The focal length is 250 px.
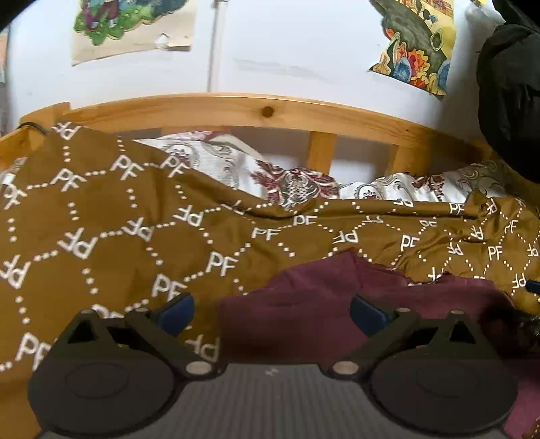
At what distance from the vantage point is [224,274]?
271mm

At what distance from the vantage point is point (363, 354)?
2.59 inches

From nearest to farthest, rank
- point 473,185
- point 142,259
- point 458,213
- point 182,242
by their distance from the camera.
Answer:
point 142,259, point 182,242, point 458,213, point 473,185

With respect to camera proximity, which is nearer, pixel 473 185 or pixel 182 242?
pixel 182 242

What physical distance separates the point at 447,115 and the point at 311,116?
1.331 ft

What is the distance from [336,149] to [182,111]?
0.288 metres

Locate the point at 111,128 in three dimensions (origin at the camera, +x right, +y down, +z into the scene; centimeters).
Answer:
(-27.4, -18.0, 33.3)

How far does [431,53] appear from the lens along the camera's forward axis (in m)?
0.382

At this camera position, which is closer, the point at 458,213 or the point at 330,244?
the point at 330,244

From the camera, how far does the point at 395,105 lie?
17.94 inches

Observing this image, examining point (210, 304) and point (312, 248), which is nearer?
point (210, 304)

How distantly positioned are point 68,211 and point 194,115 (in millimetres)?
258

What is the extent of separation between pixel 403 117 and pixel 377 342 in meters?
0.566

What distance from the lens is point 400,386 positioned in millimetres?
47

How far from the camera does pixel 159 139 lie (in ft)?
1.123

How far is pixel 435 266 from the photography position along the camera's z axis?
29.6 centimetres

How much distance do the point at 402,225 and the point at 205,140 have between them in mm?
328

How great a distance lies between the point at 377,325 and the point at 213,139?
0.367 meters

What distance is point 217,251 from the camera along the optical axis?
0.283 metres

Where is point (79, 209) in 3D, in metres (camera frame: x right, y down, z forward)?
(-0.187, -0.024, 0.189)

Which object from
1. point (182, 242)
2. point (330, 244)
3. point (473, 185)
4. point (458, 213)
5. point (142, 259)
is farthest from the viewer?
point (473, 185)

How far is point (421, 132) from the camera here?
1.420ft

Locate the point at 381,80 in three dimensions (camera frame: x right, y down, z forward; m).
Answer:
(0.227, -0.325, 0.421)
